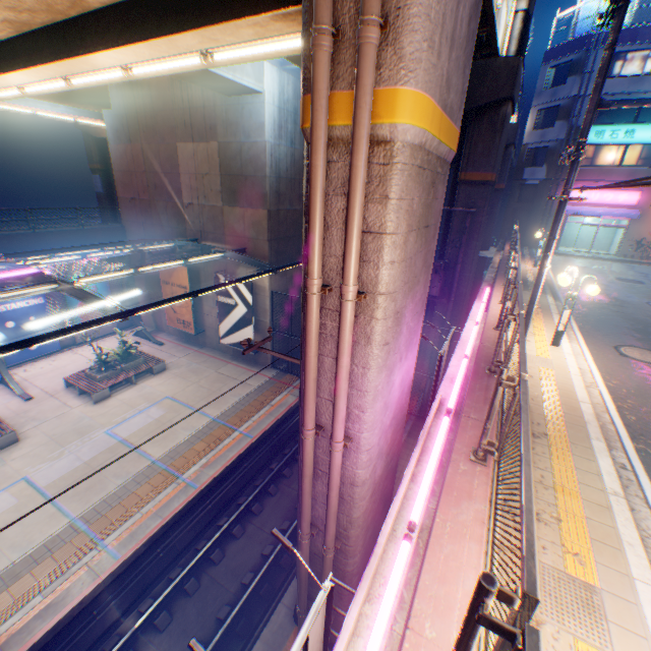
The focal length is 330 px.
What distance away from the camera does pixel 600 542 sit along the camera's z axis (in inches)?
167

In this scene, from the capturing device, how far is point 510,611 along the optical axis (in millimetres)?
1765

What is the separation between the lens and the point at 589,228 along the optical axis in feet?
99.6

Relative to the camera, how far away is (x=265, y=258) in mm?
17172

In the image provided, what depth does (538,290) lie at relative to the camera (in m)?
9.27

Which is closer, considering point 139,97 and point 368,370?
point 368,370

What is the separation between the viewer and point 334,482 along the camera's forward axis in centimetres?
549

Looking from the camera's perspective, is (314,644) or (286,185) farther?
(286,185)

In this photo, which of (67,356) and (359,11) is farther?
(67,356)

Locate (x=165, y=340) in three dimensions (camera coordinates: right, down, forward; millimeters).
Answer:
(-11059, 1018, 22469)

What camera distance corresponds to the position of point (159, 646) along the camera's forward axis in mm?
8625

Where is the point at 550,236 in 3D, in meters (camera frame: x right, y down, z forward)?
(6.04, -2.39, 8.73)

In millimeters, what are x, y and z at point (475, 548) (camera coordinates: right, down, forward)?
(1414, 2105, 3068)

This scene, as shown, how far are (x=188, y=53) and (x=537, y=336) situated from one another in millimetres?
11862

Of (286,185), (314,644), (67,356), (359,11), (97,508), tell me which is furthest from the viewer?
(67,356)

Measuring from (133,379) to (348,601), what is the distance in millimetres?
15057

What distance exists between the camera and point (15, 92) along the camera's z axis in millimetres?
9531

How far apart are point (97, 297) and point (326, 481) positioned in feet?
28.1

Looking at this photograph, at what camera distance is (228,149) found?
16.1 meters

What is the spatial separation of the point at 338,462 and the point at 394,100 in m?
5.03

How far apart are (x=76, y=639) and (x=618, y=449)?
13.4m

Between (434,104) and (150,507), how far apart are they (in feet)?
43.9

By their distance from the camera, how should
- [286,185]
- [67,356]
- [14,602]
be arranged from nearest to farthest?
[14,602], [286,185], [67,356]
